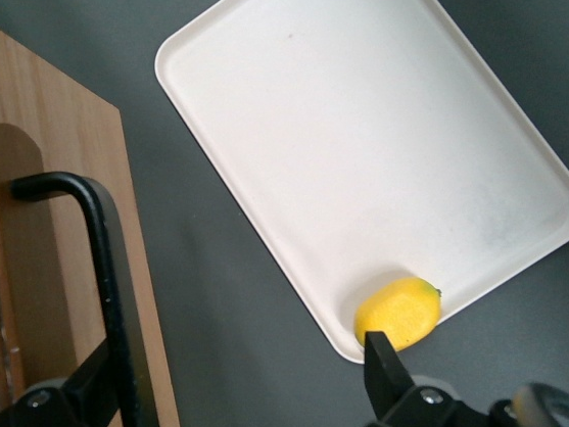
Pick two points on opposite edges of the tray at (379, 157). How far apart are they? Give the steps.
Real size ≈ 27.0 cm
Opposite edges: (247, 215), (482, 61)
Size in the image = sqrt((482 - 247)^2 + (215 - 61)^2) = 281 px
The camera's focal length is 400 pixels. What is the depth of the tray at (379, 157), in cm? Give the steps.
Depth = focal length * real size / size in the image = 400 * 27.0 / 281 = 38.4 cm
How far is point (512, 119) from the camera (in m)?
0.37
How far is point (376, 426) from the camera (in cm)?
7.9
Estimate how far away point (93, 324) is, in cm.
18.0
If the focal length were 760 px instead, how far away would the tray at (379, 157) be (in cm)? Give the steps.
Depth = focal length * real size / size in the image = 760 * 27.0 / 281 = 73.0 cm
